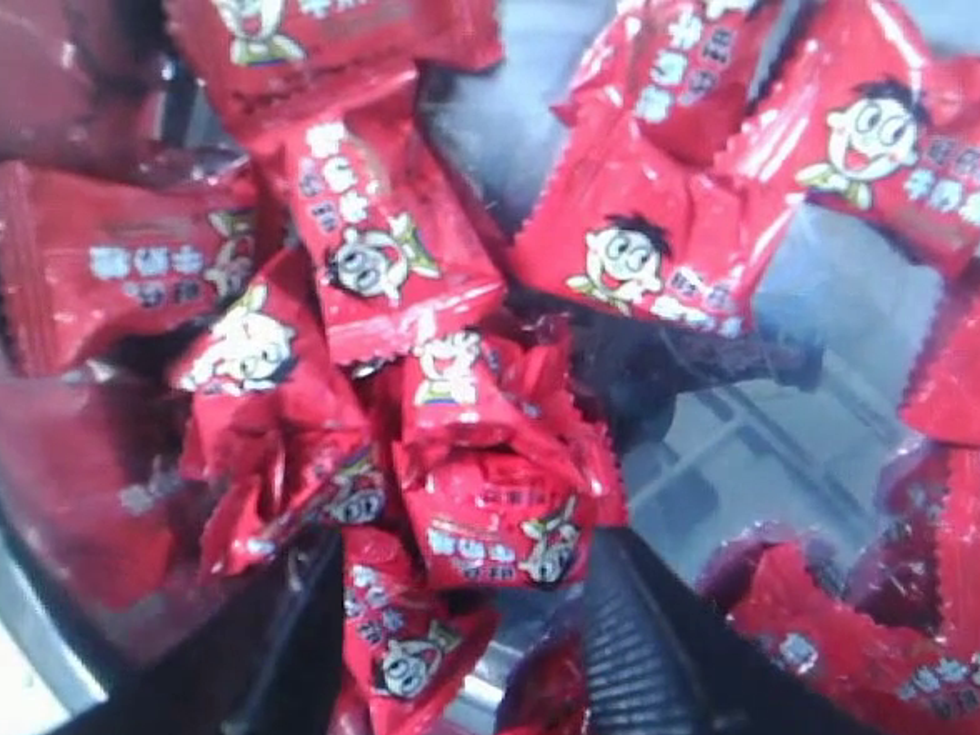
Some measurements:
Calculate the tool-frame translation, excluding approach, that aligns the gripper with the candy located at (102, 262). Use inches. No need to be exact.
left by 2; up by 2
